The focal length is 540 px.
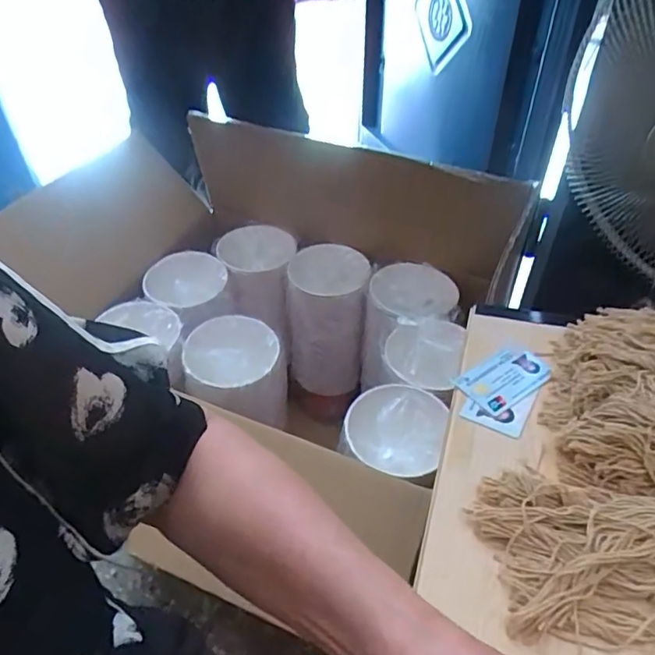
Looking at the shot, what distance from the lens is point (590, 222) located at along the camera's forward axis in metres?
0.90

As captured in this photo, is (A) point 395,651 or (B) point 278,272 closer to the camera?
(A) point 395,651

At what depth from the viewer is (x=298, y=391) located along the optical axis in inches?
51.16

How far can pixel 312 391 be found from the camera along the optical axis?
1285 millimetres

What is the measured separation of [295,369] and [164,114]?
0.63 meters

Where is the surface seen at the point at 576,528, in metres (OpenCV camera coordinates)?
(0.181, 0.146, 0.390)

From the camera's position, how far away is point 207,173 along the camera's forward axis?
122.3 centimetres

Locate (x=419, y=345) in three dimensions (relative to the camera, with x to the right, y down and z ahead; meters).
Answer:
(0.169, 0.032, 0.993)

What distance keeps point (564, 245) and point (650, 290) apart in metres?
0.25

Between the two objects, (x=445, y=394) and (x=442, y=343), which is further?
(x=442, y=343)

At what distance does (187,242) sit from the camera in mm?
1373

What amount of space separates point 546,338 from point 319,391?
773 millimetres

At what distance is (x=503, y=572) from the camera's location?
382 mm

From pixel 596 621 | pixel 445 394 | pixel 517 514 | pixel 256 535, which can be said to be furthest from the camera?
pixel 445 394

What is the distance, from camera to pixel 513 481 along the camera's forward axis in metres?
0.42

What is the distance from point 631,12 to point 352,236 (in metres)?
0.62

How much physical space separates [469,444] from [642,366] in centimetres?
16.0

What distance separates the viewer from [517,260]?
1071mm

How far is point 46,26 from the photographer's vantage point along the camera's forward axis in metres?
1.21

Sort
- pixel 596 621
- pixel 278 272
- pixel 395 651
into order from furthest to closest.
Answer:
pixel 278 272 > pixel 596 621 > pixel 395 651

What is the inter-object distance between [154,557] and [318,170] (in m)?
0.75

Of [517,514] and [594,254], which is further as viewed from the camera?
[594,254]

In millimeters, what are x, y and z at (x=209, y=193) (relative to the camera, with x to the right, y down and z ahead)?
(-276, -313, 1258)
